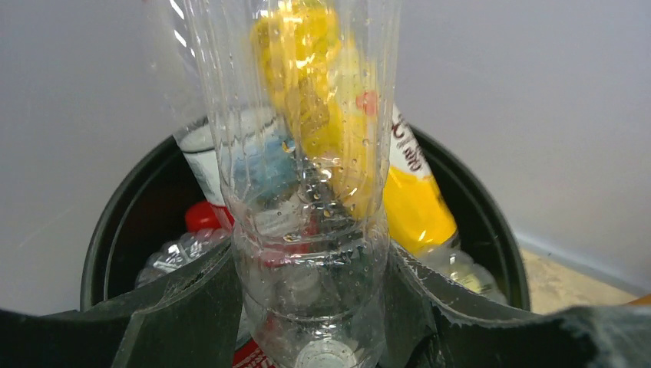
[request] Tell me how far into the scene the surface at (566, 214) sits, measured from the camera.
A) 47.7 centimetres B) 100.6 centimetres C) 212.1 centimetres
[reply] A
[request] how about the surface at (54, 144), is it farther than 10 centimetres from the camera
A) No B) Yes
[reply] B
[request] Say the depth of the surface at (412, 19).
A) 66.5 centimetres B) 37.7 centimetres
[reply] B
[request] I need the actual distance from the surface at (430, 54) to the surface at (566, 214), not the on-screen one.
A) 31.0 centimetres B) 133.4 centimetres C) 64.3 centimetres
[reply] A
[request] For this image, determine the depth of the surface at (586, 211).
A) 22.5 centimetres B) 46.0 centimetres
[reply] B
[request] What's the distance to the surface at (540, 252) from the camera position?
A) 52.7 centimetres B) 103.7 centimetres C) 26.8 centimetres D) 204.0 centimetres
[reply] A
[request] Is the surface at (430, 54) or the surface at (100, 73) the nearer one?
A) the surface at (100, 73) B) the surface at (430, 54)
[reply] A
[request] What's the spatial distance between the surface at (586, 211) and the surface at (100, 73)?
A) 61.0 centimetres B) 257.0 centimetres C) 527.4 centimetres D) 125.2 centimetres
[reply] A
